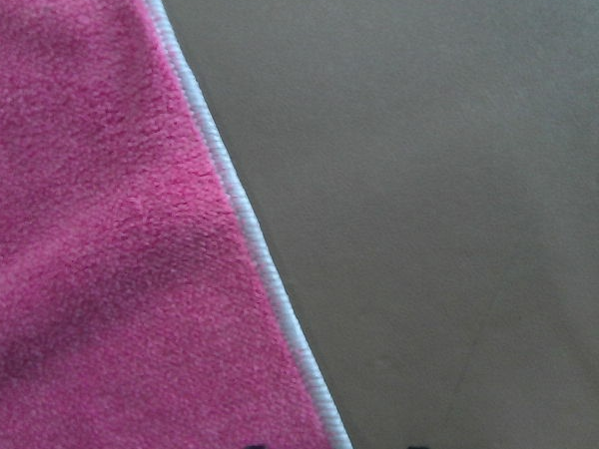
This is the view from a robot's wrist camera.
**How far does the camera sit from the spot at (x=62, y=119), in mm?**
162 mm.

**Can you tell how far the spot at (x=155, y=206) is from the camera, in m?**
0.156 m.

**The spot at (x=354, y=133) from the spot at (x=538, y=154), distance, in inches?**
2.4 in.

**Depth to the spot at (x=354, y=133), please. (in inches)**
6.2 in.

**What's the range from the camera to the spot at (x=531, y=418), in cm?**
15.0 cm.

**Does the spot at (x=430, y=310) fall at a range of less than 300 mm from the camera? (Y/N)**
Y.

